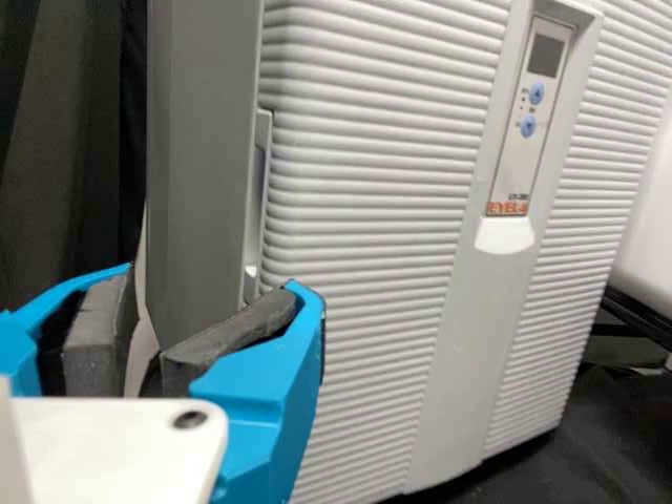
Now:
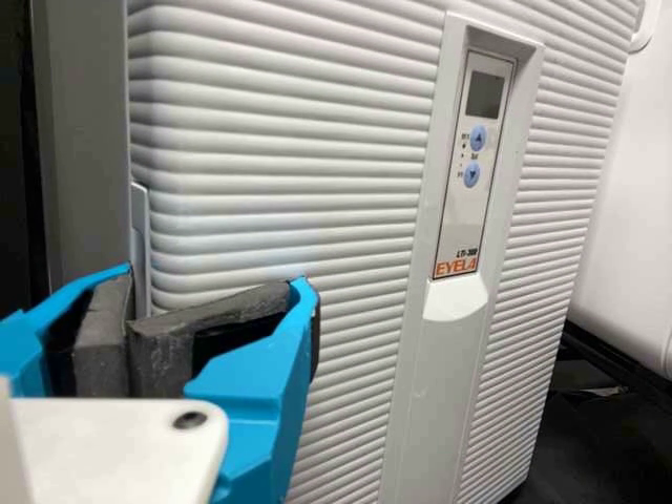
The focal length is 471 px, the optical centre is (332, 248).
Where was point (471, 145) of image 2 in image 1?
[530, 99]
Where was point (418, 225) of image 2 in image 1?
[477, 165]
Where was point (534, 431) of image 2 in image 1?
[569, 380]
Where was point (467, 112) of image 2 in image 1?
[529, 70]
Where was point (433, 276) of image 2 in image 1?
[486, 213]
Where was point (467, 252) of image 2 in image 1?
[519, 196]
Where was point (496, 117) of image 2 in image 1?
[554, 75]
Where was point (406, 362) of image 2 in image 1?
[457, 285]
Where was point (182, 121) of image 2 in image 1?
[303, 57]
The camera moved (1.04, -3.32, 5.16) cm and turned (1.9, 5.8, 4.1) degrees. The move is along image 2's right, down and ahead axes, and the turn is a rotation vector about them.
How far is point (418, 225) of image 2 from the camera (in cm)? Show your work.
In image 1: (477, 165)
Lens distortion: small
With the camera's turn undone = (477, 165) rotated by (-1.9, -5.8, -4.1) degrees = (420, 175)
Disparity in y = 175 - 225 = -50 px
Pixels from centre = 175 - 248 = -73 px
Depth = (focal length · move down - pixels from centre · move ahead) / disparity = (471 · (-3.32) - (-73) · 5.16) / (-50) = (-1563.72 - (-376.68)) / (-50) = -1187.04 / (-50) = 23.7 cm
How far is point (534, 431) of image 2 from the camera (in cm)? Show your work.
In image 1: (569, 380)
Lens distortion: small
With the camera's turn undone = (569, 380) rotated by (-1.9, -5.8, -4.1) degrees = (523, 376)
Disparity in y = 376 - 431 = -55 px
Pixels from centre = 376 - 248 = 128 px
Depth = (focal length · move down - pixels from centre · move ahead) / disparity = (471 · (-3.32) - 128 · 5.16) / (-55) = (-1563.72 - 660.48) / (-55) = -2224.2 / (-55) = 40.4 cm
